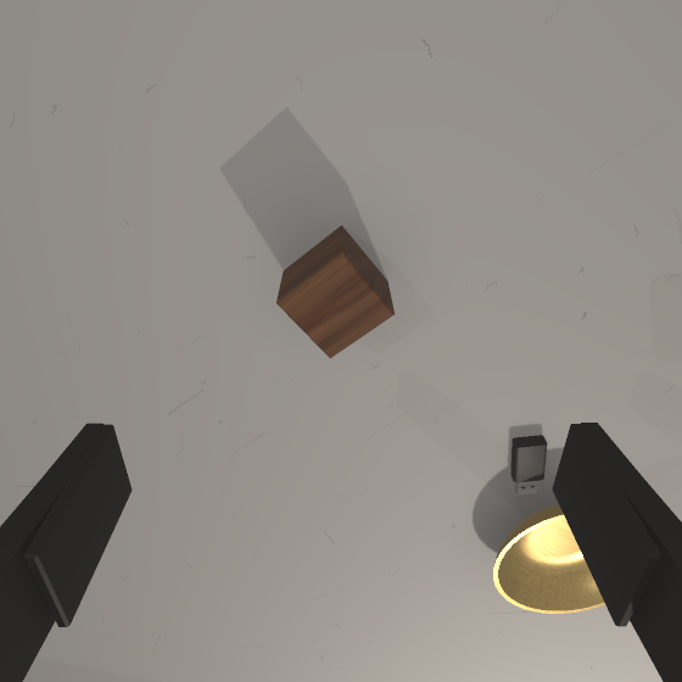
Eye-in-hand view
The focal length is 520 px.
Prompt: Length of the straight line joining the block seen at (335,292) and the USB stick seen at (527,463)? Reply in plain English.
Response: The actual distance between the block seen at (335,292) and the USB stick seen at (527,463) is close to 16.2 cm.

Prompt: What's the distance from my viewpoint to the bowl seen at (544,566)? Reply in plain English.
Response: From the viewpoint of this photo, the bowl seen at (544,566) is 34.2 cm away.

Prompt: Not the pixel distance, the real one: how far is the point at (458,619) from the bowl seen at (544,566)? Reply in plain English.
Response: The direct distance between the point at (458,619) and the bowl seen at (544,566) works out to 8.4 cm.

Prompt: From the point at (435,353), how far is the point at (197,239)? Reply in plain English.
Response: distance from the point at (435,353) to the point at (197,239) is roughly 12.7 cm

